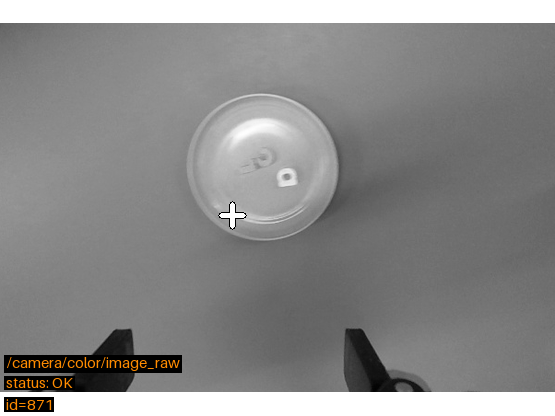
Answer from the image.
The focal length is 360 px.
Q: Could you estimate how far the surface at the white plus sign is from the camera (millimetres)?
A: 505
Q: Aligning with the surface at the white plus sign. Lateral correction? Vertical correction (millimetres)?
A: left 33, then up 13
